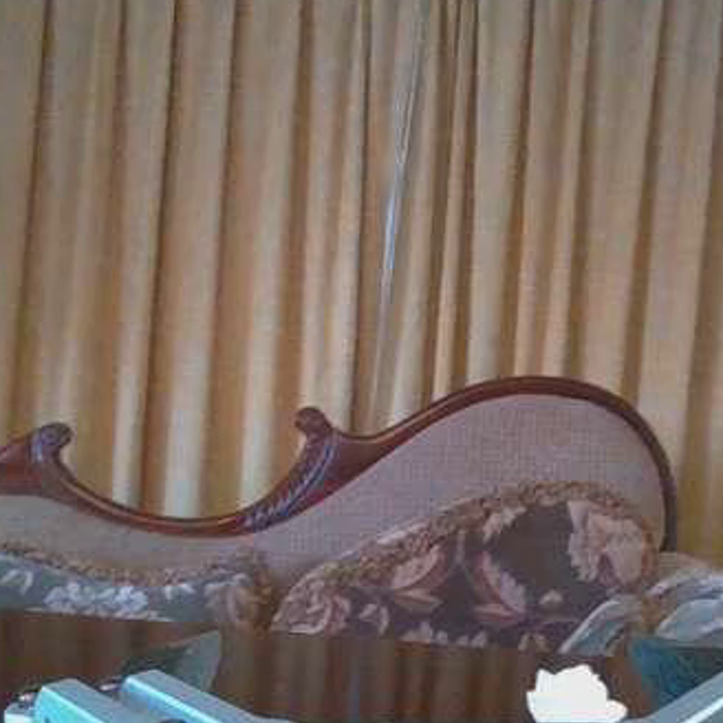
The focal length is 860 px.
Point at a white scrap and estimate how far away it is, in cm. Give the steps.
Position in the image: (576, 688)
Endpoints: (527, 694), (609, 694)
Span in the image = 609 - 527 = 82 px
True span ≈ 4.7 cm
Distance from the camera = focal length · true span / span in the image = 860 · 4.7 / 82 = 49.3 cm
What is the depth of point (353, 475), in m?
1.885
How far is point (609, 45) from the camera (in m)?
2.387
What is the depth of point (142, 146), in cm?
234.5
